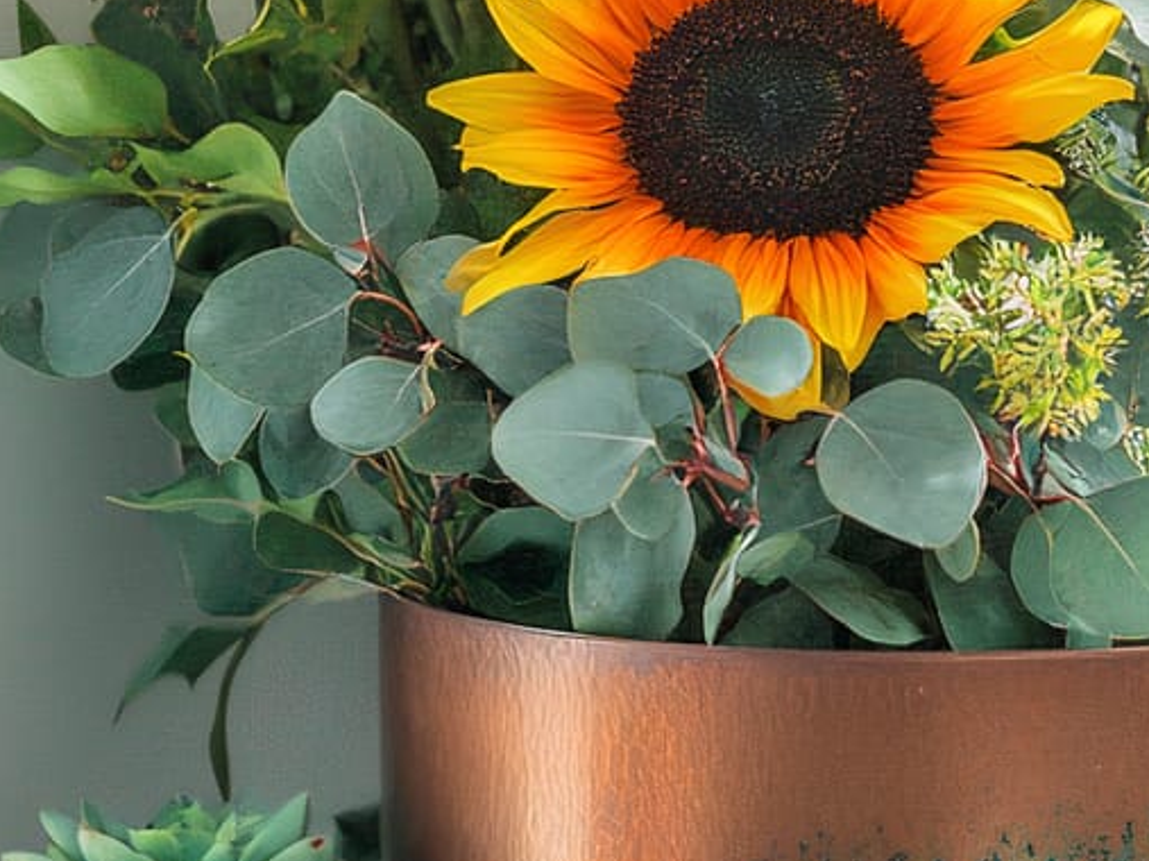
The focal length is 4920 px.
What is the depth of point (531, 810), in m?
1.014
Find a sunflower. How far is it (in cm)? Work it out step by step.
Position in the image: (773, 69)
Edge pixels: (433, 103), (1107, 41)
Apparent size = √((1107 - 433)² + (103 - 41)²) = 677 px
Real size ≈ 13.1 cm
Distance from the camera = focal length × real size / apparent size = 4920 × 13.1 / 677 = 95.2 cm
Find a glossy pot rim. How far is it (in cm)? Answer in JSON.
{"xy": [1018, 660], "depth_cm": 98.0}
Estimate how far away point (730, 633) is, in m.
1.008
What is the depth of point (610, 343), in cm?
94.1
